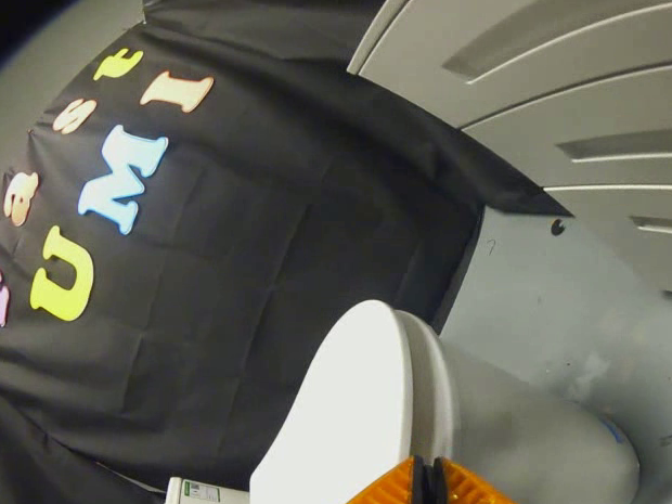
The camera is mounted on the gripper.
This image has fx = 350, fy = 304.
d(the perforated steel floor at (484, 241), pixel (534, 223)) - No perforated steel floor in this image
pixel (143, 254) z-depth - 104.3 centimeters
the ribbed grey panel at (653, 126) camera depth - 12.9 centimeters
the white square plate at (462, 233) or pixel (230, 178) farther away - White square plate not visible
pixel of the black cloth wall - (219, 343)
